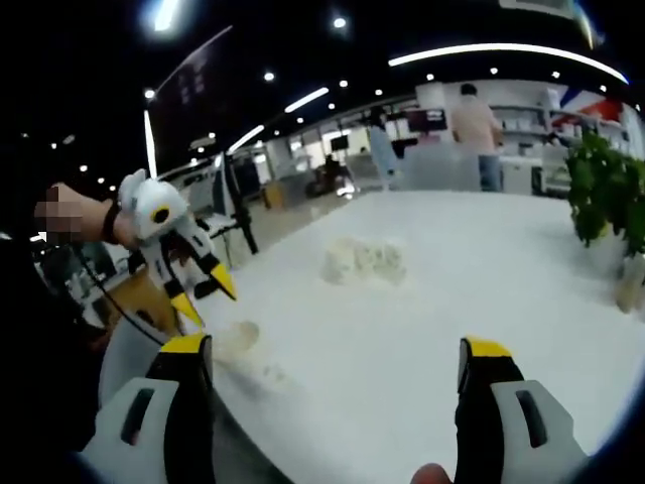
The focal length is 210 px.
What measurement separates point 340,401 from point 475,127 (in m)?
2.484

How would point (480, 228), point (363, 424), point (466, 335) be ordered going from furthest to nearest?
point (480, 228)
point (466, 335)
point (363, 424)

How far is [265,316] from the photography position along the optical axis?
1.381 ft

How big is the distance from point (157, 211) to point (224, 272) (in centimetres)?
11.3

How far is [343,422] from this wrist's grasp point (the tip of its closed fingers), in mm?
167

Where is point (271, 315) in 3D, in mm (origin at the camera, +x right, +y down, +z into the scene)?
(-130, 146, 421)

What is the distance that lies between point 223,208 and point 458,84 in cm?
542.2

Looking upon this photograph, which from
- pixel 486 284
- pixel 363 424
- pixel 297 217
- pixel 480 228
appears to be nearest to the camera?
pixel 363 424

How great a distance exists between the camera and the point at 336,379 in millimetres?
255

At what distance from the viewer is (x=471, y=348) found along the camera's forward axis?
0.271 feet

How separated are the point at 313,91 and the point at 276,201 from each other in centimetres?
293.4

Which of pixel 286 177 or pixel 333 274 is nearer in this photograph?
pixel 333 274

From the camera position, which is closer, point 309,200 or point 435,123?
point 435,123

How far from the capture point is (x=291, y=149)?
219.93 inches

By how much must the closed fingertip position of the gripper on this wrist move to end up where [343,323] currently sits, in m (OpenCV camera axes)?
(0.006, 0.081, 0.232)

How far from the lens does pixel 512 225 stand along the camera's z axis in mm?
506

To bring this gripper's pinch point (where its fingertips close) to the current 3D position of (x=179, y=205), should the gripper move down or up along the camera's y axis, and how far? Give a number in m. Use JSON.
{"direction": "up", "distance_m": 0.104}

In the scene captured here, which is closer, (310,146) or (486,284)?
(486,284)

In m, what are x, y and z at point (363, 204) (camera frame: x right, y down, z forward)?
(0.155, -0.214, 1.084)

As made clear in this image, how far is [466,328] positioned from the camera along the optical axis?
0.269 metres

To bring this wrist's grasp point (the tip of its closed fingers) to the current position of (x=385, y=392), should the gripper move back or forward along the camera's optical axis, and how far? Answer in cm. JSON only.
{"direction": "forward", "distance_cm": 9.0}

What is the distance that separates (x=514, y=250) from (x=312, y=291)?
51.2cm

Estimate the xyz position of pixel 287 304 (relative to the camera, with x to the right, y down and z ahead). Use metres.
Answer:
(-0.099, 0.127, 0.448)

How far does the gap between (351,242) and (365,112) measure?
6000 mm

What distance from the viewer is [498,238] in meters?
0.468

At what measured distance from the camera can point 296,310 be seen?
42.2 centimetres

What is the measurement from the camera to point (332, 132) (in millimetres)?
5464
